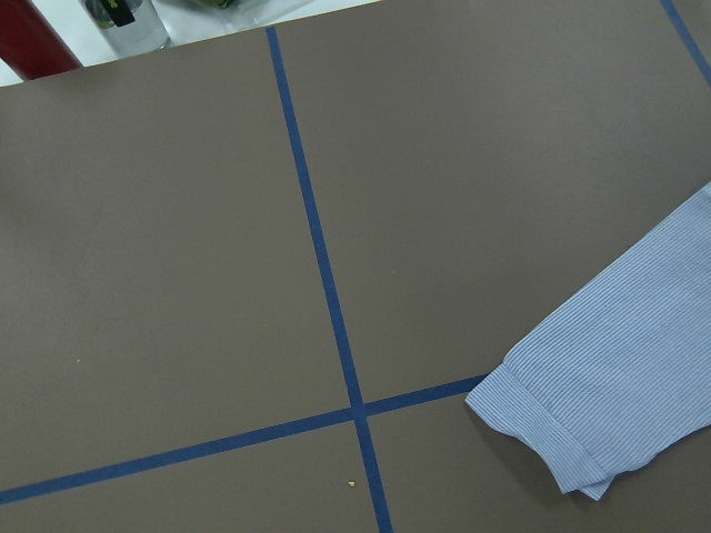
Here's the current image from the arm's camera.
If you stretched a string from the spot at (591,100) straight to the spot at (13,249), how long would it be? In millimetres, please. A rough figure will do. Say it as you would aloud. five hundred fifty-seven millimetres
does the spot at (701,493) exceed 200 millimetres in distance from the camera yes
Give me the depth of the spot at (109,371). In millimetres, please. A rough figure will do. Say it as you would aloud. four hundred thirty-two millimetres
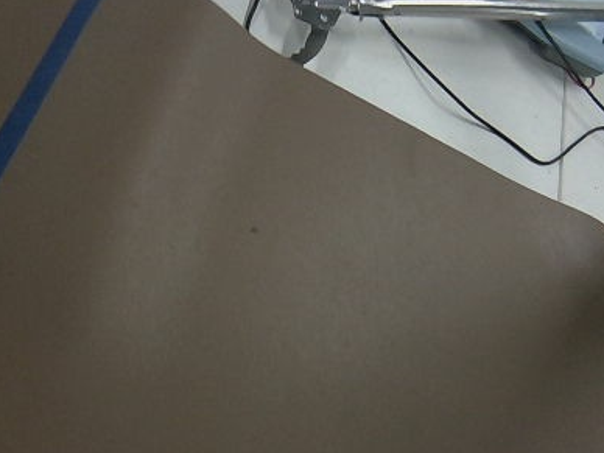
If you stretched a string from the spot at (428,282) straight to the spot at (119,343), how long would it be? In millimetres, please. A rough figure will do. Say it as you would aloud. one hundred seventy-four millimetres
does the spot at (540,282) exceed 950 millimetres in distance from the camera no
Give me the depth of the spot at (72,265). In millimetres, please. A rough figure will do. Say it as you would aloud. three hundred eight millimetres
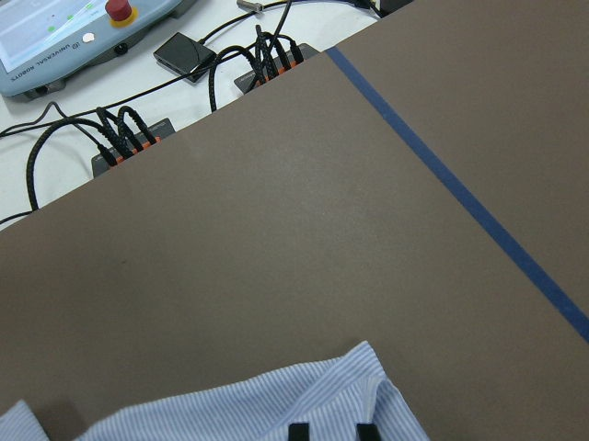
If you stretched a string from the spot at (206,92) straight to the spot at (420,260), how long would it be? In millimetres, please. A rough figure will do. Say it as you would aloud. three hundred forty millimetres
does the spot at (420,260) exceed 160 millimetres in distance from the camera yes
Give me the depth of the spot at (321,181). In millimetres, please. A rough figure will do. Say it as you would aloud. two hundred ninety-seven millimetres
